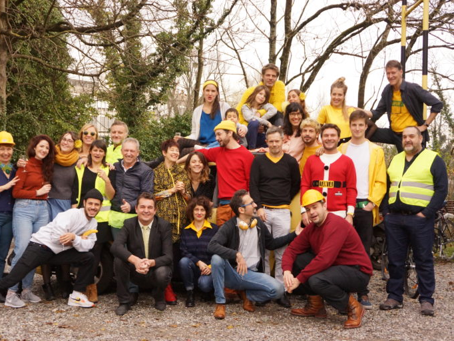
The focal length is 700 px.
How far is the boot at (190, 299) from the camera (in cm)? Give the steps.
Opposite edges: (190, 290), (190, 307)
Real span across the view ≈ 17.2 cm
Apparent span = 307 - 290 = 17 px
Depth = focal length × real span / apparent span = 700 × 17.2 / 17 = 708.2 cm
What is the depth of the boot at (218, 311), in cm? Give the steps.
Opposite edges: (219, 303), (219, 319)
Real span across the view ≈ 14.1 cm
Apparent span = 319 - 303 = 16 px
Depth = focal length × real span / apparent span = 700 × 14.1 / 16 = 616.9 cm
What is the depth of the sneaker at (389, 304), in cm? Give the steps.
Opposite edges: (379, 305), (403, 304)
Real span across the view ≈ 23.0 cm
Apparent span = √((403 - 379)² + (305 - 304)²) = 24 px
Depth = focal length × real span / apparent span = 700 × 23.0 / 24 = 670.8 cm
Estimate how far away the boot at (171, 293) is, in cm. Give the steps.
Opposite edges: (169, 283), (175, 304)
Real span across the view ≈ 21.4 cm
Apparent span = √((175 - 169)² + (304 - 283)²) = 22 px
Depth = focal length × real span / apparent span = 700 × 21.4 / 22 = 680.9 cm
